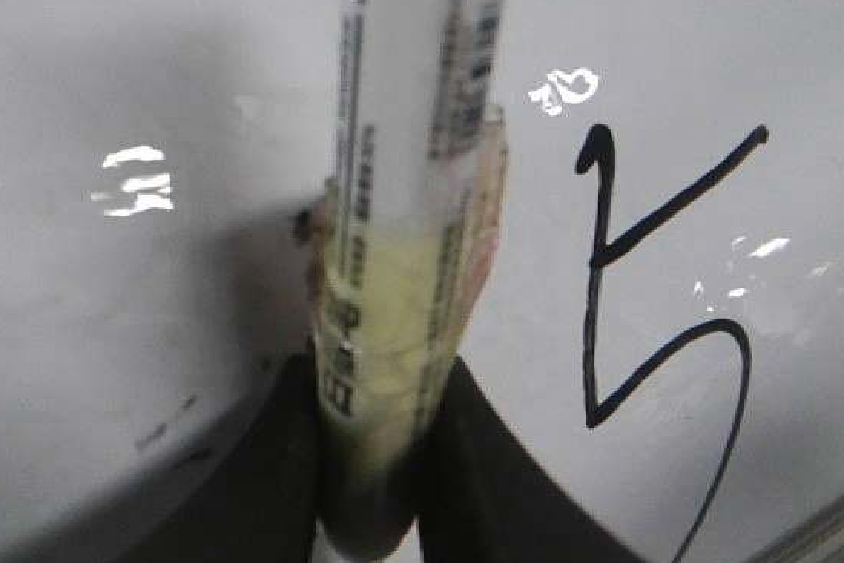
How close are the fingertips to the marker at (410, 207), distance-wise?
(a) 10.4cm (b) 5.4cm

b

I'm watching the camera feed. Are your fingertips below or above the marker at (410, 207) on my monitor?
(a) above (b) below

b

